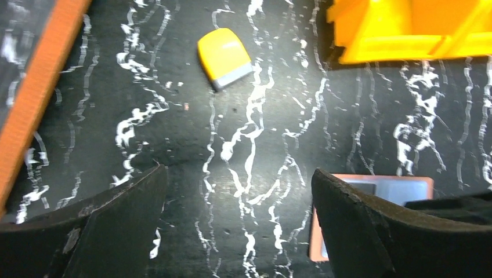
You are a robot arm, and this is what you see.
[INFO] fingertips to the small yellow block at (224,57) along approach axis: 14cm
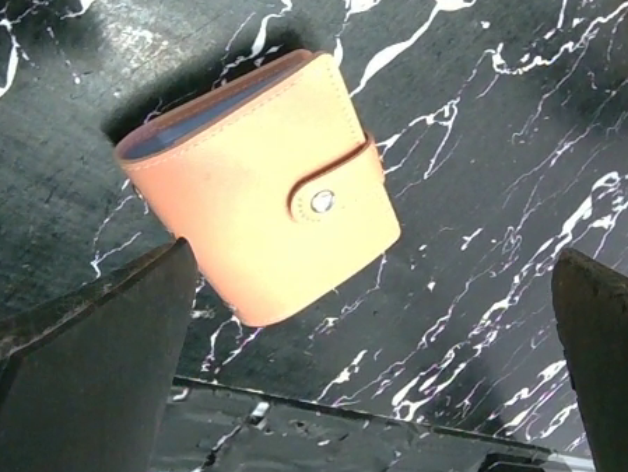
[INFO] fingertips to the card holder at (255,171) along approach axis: 5cm
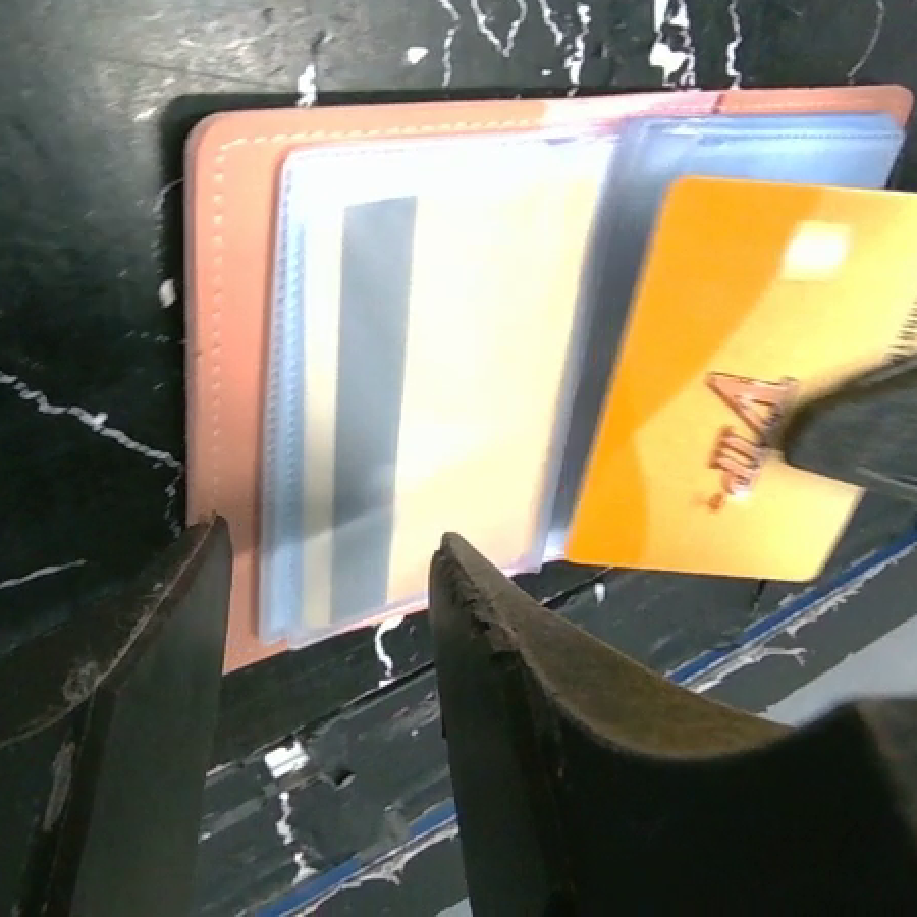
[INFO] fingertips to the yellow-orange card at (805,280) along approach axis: 3cm
